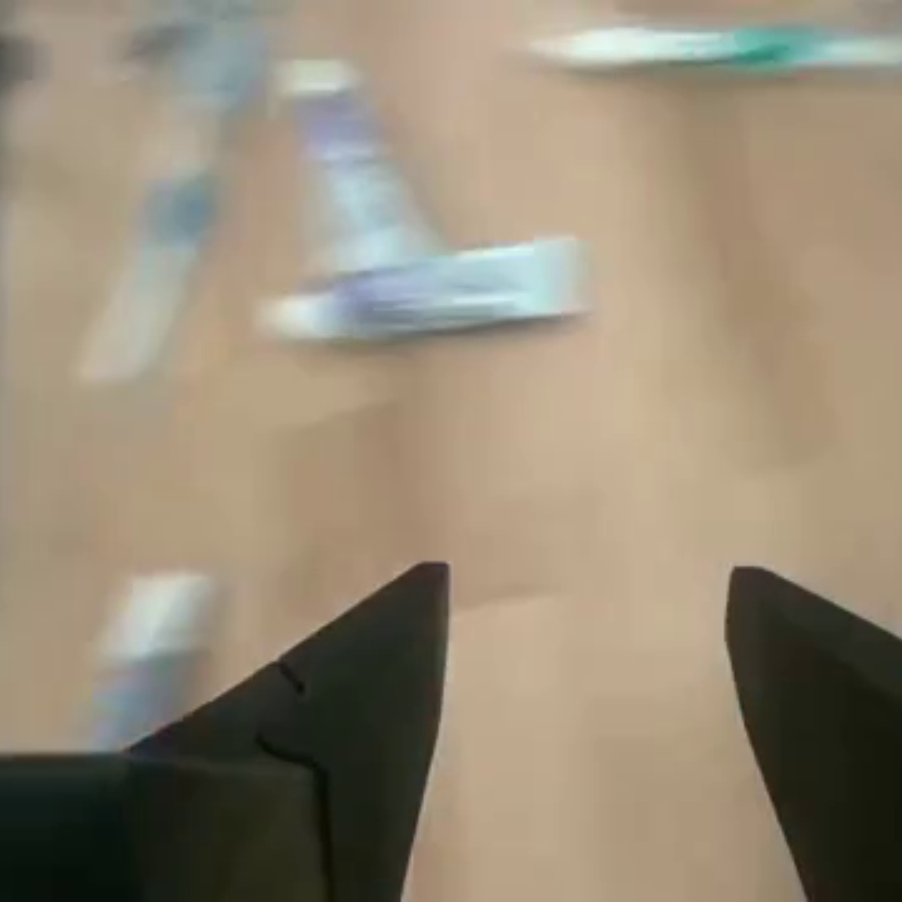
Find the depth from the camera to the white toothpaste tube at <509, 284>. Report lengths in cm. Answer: 27.3
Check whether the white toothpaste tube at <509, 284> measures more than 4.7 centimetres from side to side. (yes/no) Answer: No
